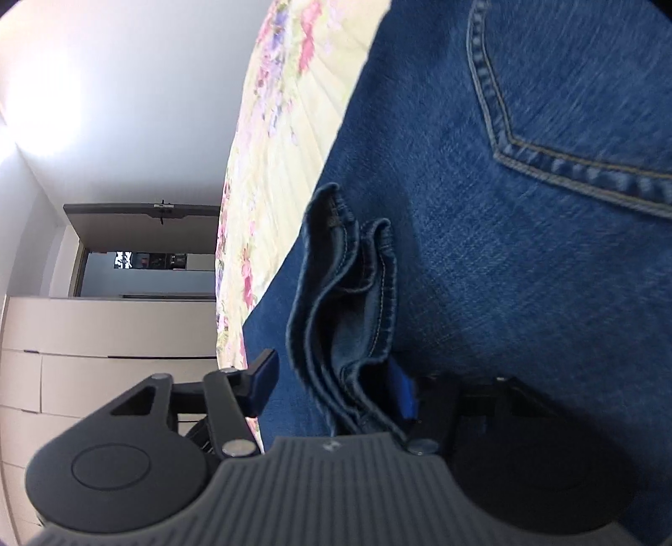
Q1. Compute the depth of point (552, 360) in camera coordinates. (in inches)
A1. It's 3.0 in away.

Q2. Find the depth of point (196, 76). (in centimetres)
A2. Somewhere near 154.2 cm.

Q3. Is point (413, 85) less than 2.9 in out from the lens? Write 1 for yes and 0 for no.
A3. 0

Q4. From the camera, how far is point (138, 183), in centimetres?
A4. Roughly 219.6 cm from the viewpoint.

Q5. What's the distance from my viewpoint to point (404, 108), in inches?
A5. Around 5.2 in.

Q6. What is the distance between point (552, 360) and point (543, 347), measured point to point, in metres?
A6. 0.005 m

